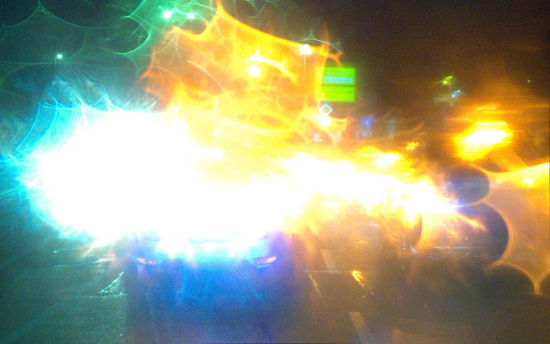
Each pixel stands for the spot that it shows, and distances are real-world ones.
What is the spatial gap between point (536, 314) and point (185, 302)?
3368mm

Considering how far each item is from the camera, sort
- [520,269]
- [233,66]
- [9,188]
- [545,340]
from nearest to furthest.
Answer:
[545,340], [520,269], [233,66], [9,188]

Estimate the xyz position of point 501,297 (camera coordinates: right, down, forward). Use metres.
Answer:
(2.45, 1.37, 10.53)

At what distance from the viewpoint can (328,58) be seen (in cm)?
5536

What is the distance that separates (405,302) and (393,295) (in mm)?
335

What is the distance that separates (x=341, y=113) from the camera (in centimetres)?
5558

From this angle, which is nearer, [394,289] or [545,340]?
[545,340]

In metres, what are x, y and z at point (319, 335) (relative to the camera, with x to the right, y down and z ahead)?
(0.39, 1.38, 8.13)

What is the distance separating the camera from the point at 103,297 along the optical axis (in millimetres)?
9607

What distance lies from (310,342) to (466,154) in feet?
12.4

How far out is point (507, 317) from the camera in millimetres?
8818

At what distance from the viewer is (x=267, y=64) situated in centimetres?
5546

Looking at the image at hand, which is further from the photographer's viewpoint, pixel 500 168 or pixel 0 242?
pixel 0 242

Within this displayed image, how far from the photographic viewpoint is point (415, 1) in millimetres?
54711

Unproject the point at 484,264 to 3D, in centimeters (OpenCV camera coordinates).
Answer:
(232, 105, 1079)

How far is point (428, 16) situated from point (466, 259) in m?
45.3

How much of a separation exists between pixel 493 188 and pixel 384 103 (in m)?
45.0

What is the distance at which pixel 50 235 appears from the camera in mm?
17559

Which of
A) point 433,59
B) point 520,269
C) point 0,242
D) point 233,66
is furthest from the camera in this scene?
point 433,59

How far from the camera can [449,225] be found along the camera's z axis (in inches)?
422

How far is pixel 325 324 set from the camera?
9.23m

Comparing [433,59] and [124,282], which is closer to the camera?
[124,282]

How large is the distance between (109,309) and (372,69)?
47.0m
